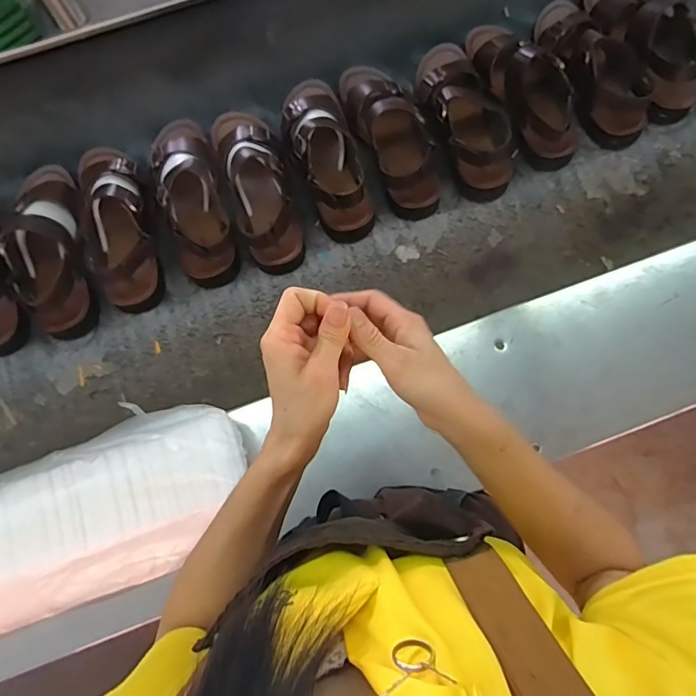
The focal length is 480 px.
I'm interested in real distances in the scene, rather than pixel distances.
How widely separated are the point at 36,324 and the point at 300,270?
16.52 inches

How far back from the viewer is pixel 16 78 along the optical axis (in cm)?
85.2

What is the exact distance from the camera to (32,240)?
2.536 ft

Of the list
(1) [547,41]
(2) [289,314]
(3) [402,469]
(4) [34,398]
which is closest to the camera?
(2) [289,314]

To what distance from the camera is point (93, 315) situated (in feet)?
2.481

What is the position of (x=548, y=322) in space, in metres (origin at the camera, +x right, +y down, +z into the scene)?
(0.295, -0.037, 0.708)

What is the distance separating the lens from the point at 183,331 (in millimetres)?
749

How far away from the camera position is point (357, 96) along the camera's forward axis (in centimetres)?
77.5

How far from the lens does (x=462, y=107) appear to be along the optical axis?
0.800 m

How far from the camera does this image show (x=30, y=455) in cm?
70.1

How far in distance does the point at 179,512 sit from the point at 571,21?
0.966 meters

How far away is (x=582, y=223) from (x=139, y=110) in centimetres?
76.5

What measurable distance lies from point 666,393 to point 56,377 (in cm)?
90.0

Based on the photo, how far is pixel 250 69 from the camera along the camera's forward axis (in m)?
0.858

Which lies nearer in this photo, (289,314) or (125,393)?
(289,314)

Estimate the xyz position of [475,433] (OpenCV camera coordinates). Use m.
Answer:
(0.091, 0.061, 0.345)

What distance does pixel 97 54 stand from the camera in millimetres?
849

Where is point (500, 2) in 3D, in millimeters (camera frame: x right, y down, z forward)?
(269, -611, 849)

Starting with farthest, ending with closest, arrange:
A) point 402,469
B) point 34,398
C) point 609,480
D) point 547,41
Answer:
point 609,480 > point 547,41 > point 34,398 > point 402,469

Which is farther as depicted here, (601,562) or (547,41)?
(547,41)

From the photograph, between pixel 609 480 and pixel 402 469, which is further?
pixel 609 480

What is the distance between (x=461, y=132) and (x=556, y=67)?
17.6 centimetres

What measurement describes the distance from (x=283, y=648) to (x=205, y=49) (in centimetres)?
91.3
